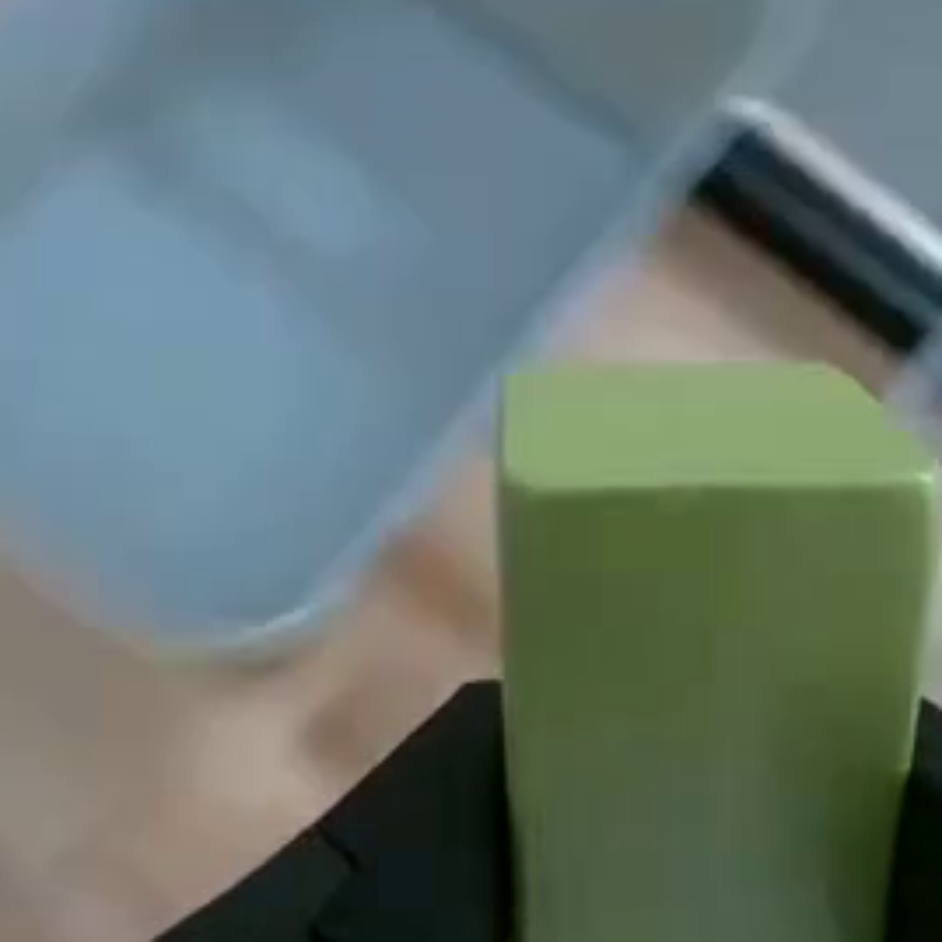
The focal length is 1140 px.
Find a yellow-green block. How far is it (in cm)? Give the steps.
Pixel: (712, 488)
Edge pixels: (509, 751), (908, 751)
Apparent size = 908 − 509 = 399 px
Actual size ≈ 2.8 cm
Distance from the camera = focal length × actual size ÷ apparent size = 1140 × 2.8 ÷ 399 = 8.0 cm
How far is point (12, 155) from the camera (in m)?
0.27
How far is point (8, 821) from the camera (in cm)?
24.1
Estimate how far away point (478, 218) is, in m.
0.30
